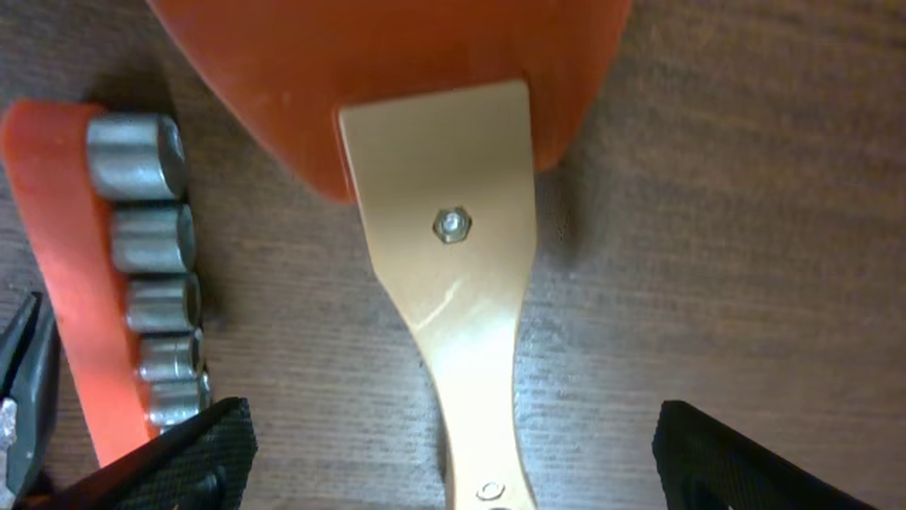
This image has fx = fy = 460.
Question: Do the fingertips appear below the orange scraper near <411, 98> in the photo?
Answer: yes

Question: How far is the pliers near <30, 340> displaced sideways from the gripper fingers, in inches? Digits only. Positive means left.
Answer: 3.4

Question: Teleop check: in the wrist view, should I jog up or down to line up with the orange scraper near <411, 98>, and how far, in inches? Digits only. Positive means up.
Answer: 2.5

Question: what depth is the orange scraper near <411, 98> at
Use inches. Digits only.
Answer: 3.1

